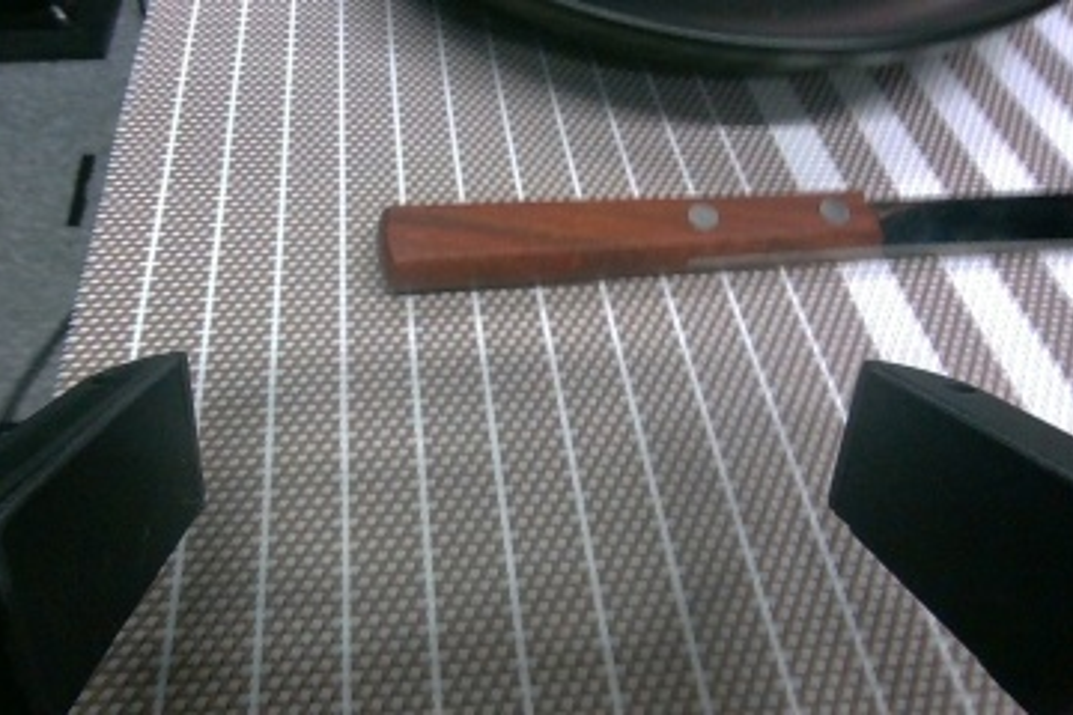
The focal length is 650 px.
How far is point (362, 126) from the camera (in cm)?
15.2
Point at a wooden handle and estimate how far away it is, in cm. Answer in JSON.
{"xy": [564, 242], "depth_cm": 12.3}
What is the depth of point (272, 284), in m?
0.129
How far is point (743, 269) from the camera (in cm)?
13.2
